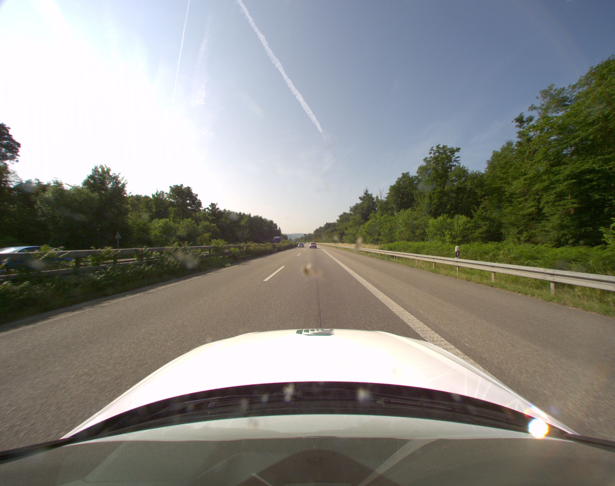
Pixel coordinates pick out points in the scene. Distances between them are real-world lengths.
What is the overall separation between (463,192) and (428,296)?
59.1 metres

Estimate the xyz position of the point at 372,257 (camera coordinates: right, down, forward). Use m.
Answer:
(5.96, 1.55, 22.62)

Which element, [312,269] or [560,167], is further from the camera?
[560,167]

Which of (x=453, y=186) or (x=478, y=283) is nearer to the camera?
(x=478, y=283)

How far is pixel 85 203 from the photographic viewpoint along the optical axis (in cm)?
2976

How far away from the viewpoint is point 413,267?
13519 millimetres

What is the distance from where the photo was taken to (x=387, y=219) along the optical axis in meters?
48.5

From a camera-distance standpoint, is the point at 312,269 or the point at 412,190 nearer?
the point at 312,269

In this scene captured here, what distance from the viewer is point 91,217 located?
3055 cm

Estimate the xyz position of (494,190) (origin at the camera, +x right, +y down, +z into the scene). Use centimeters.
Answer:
(2889, -794, 3635)

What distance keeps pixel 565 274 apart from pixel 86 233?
46786 millimetres

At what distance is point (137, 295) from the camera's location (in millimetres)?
6991

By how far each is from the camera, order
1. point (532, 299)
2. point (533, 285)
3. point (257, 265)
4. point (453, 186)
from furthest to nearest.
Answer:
point (453, 186)
point (257, 265)
point (533, 285)
point (532, 299)

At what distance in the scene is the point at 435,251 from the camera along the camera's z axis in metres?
14.8

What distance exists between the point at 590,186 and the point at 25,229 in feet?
189

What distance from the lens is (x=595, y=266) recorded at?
648 centimetres

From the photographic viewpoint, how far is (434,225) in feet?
84.2

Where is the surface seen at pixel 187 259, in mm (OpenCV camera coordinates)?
(-6475, 911, 12012)

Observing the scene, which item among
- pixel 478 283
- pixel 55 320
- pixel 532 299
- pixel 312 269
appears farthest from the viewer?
pixel 312 269

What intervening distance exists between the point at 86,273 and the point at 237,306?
545 centimetres

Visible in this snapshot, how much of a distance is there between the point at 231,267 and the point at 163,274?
4.77 meters

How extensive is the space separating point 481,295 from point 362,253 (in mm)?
21522

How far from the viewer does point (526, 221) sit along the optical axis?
2743 cm
